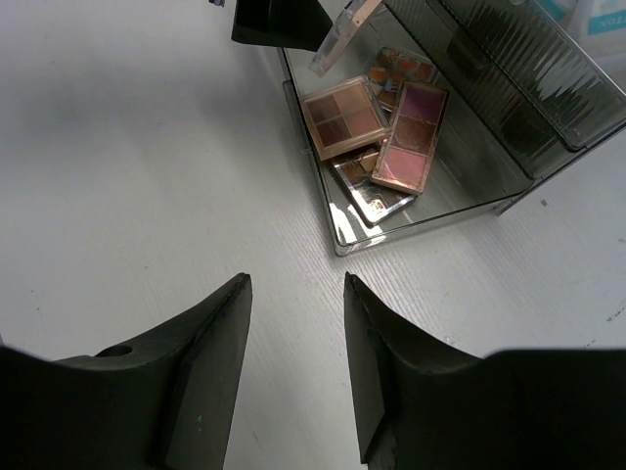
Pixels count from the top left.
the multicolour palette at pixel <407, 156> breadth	1.5 inches
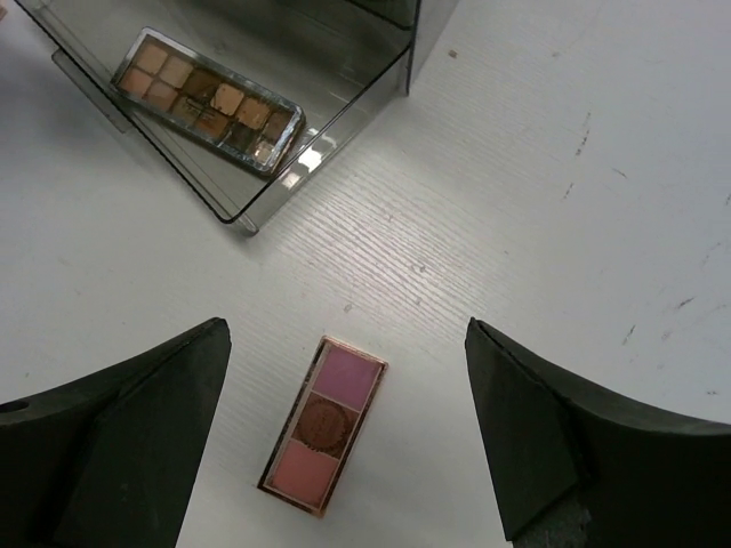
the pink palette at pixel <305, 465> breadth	1.8 inches
